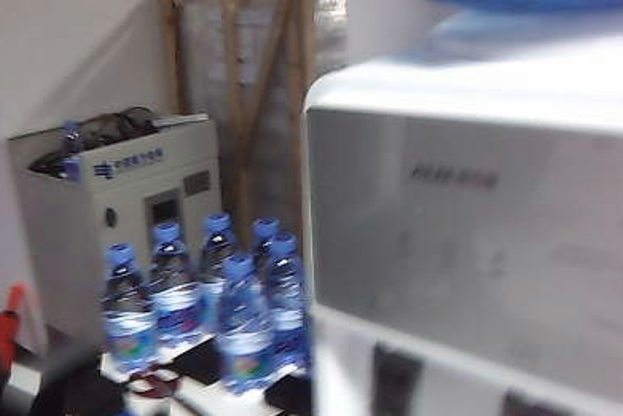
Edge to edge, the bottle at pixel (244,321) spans 6 cm.
